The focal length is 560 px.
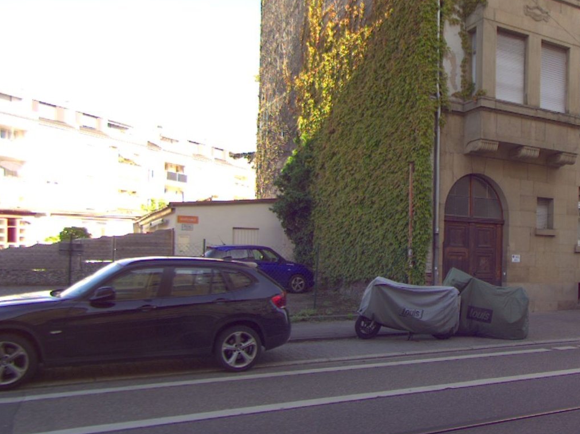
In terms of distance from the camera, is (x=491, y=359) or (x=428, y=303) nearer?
(x=491, y=359)

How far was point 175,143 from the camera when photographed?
245 ft

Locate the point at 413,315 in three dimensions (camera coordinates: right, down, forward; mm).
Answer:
(2326, 1785, 10397)

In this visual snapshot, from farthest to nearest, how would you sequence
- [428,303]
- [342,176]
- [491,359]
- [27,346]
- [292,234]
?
[292,234], [342,176], [428,303], [491,359], [27,346]

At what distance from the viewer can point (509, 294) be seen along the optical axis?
10.8m

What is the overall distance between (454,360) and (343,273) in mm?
9369

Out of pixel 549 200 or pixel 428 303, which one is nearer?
pixel 428 303

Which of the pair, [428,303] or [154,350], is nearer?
[154,350]

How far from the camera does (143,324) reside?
7864mm

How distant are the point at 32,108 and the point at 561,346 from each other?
60123mm

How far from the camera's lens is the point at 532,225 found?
15261mm

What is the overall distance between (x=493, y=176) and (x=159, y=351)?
34.3 ft

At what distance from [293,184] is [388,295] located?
1123cm

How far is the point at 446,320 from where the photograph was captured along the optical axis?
10.5 m

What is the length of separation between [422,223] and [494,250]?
112 inches

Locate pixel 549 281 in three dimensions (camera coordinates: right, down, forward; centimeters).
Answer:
(758, 178, 1545)

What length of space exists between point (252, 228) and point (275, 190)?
10.5 ft

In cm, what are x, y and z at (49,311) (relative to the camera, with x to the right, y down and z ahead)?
(-289, 113, 755)

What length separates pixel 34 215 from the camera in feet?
108

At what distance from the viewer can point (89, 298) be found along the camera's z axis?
779cm

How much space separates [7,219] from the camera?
4279 centimetres

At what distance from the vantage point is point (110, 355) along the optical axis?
774cm

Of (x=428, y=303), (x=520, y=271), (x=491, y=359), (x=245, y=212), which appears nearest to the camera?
(x=491, y=359)
